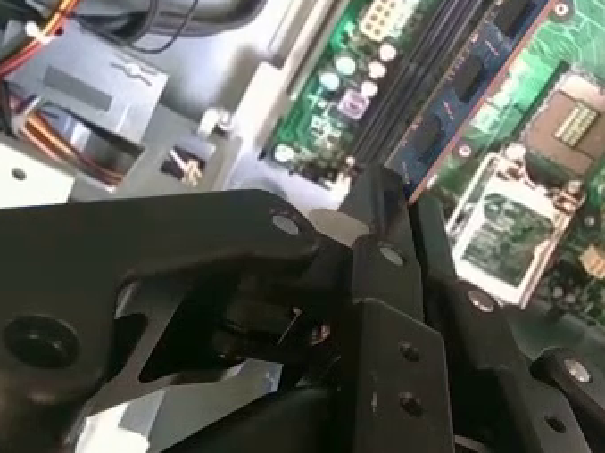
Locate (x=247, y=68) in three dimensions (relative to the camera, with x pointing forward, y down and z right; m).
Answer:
(0.333, -0.073, -0.025)

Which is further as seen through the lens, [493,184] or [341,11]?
[493,184]

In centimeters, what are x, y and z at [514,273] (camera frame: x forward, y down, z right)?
(35.0, 2.4, 10.8)

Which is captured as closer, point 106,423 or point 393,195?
point 393,195

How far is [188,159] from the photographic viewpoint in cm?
30.8

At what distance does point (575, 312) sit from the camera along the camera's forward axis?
367 millimetres

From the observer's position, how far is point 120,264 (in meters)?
0.085

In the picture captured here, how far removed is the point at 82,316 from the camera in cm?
7.6

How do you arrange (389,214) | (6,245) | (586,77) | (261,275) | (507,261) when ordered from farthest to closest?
(507,261) > (586,77) > (389,214) > (261,275) > (6,245)

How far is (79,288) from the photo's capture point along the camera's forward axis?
0.079 m

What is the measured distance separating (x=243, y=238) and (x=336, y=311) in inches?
0.70

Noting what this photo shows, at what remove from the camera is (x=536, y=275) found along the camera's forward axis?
0.339 metres

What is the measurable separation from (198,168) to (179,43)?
6.5 centimetres

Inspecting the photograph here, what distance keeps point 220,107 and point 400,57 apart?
9.0 centimetres

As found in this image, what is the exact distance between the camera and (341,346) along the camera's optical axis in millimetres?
96

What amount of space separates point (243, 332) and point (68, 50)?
20.2 cm

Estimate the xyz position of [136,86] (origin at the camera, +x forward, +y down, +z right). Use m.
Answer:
(0.282, -0.055, -0.064)

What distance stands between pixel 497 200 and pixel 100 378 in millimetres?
293

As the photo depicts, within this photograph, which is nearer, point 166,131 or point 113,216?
point 113,216

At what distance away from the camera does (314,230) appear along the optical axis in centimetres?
11.8

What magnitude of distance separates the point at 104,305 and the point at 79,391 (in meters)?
0.012

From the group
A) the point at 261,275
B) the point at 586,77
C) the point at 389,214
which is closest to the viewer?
the point at 261,275

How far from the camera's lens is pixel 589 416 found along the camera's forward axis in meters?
0.102
